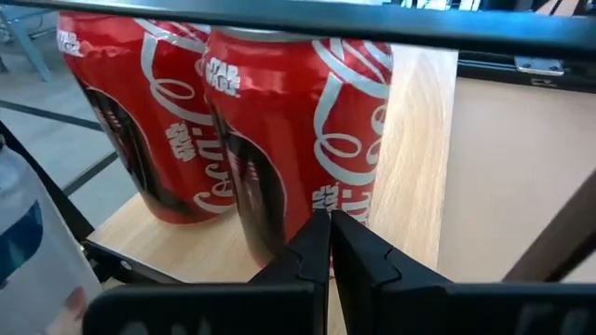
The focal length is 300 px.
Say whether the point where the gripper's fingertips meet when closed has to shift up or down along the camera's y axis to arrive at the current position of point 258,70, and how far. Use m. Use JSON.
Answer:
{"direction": "up", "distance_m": 0.047}

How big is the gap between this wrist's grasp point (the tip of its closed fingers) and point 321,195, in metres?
0.010

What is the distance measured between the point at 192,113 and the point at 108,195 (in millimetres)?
1565

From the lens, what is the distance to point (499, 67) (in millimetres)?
408

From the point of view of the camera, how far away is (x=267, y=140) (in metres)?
0.096

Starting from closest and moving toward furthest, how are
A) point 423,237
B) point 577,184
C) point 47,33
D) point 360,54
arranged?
point 360,54
point 423,237
point 577,184
point 47,33

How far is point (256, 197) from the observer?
11.8 centimetres

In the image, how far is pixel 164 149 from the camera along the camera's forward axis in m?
0.143

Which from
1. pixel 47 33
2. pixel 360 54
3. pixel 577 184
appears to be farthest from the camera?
pixel 47 33

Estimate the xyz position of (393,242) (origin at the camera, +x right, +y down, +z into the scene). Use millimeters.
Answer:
(53, 41, 173)

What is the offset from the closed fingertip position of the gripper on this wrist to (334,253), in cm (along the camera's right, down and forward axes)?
(0.0, 0.6, -1.8)

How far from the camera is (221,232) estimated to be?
17.9cm

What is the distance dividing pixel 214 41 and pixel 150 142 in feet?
0.223

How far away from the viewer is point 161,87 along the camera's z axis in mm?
123

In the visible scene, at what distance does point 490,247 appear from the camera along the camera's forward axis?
217 mm

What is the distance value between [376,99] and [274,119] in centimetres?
3.1

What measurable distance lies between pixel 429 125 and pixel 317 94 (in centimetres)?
20.7

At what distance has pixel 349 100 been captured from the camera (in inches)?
3.39

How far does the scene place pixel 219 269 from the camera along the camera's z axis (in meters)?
0.162

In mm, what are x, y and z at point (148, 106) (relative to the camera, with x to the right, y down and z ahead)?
(-65, -27, 128)

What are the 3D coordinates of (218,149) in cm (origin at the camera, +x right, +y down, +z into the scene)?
(-4.2, -1.1, 15.4)

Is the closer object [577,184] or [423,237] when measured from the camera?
[423,237]

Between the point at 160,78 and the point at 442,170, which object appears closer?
the point at 160,78

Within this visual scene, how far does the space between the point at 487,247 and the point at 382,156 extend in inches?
3.94

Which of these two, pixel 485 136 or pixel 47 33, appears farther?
pixel 47 33

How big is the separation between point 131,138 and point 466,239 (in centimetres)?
22.8

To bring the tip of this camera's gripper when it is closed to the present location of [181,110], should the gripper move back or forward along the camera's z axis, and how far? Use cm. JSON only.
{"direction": "forward", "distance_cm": 2.3}
